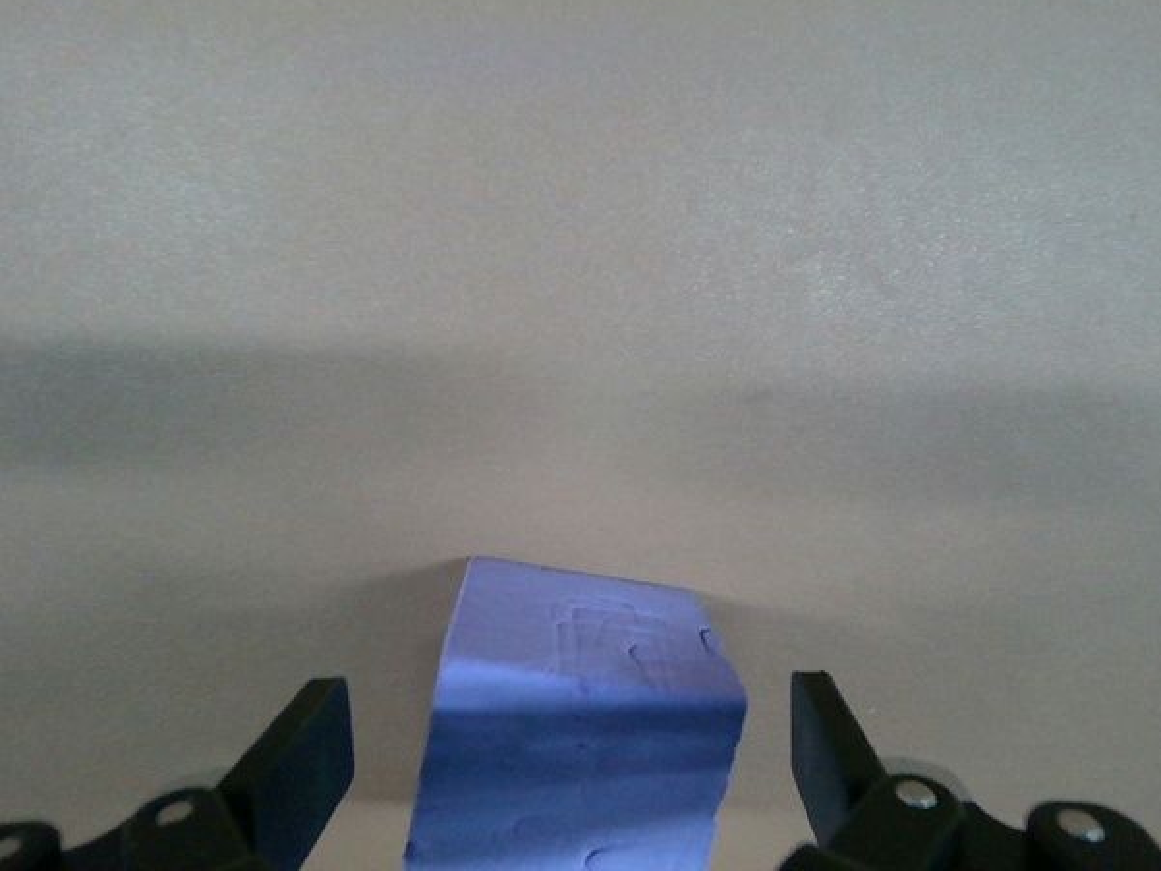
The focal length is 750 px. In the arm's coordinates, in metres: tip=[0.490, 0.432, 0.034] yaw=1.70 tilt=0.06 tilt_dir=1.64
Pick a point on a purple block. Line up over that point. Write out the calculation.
Purple block: at (576, 719)
Going straight down, the gripper lands at: (573, 682)
Error right in the image ≈ 0.000 m
Error up in the image ≈ 0.002 m
Image right, in the arm's axes = (cos(yaw), sin(yaw)) = (cos(1.70), sin(1.70)) = (-0.129, 0.992)
Image up, in the arm's axes = (-sin(yaw), cos(yaw)) = (-0.992, -0.129)
Move = error right · image right + error up · image up = 0.000 · (-0.129, 0.992) + 0.002 · (-0.992, -0.129) = (-0.002, 0.000) m
Goal = tip + move = (0.490, 0.432) + (-0.002, 0.000) = (0.488, 0.432) m
Length of the move = √((-0.002)² + 0.000²) = 0.002 m
Lined up before the move (within 0.02 m)? 0.002 < 0.02, so yes
